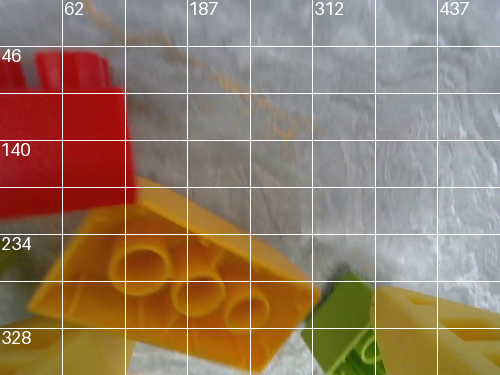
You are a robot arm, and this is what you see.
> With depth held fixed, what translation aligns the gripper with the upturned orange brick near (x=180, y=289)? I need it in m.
left: 0.018 and up: 0.019
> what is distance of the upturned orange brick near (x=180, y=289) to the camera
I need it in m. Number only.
0.073
